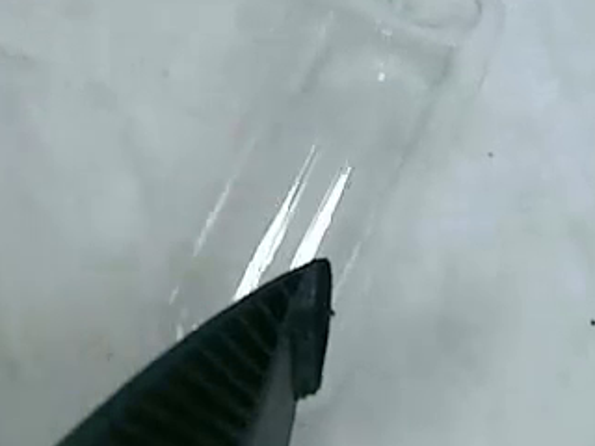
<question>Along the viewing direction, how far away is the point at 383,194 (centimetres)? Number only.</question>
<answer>19.4</answer>
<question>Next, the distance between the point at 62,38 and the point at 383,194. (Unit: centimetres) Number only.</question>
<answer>9.0</answer>
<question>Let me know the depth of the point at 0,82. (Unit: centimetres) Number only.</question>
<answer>21.5</answer>
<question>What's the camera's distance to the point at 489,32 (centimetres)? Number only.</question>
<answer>20.0</answer>
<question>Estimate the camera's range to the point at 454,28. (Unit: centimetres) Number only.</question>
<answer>20.2</answer>
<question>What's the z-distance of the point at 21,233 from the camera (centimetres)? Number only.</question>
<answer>20.4</answer>
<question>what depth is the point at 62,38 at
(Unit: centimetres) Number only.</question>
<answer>21.6</answer>
